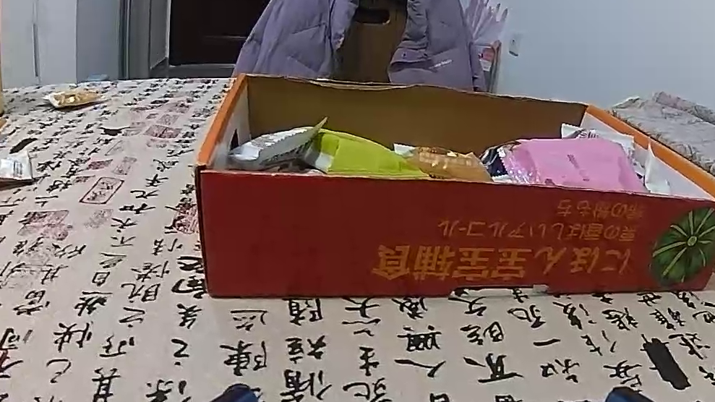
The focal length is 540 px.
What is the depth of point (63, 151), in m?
0.409
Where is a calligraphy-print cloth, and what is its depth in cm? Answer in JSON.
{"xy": [57, 304], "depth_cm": 23.3}
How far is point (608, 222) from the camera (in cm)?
29.5
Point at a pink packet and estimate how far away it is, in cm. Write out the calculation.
Position in the image: (599, 163)
Edge pixels: (502, 159), (632, 165)
Span in pixels = √((632 − 502)² + (165 − 159)²) = 130 px
Physical span ≈ 8.6 cm
Distance from the camera = focal length × physical span / span in pixels = 540 × 8.6 / 130 = 35.7 cm
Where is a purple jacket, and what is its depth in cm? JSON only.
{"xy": [298, 36], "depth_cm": 118.2}
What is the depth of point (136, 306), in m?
0.246
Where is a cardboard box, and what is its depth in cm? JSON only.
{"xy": [274, 232], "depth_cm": 25.1}
